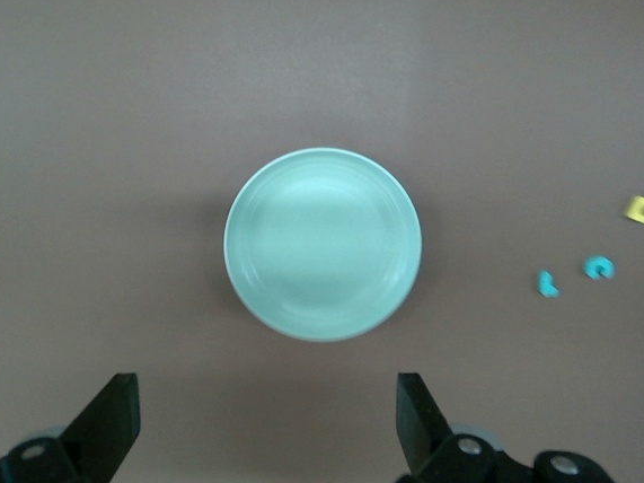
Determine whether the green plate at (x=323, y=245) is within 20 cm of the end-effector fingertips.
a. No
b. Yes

a

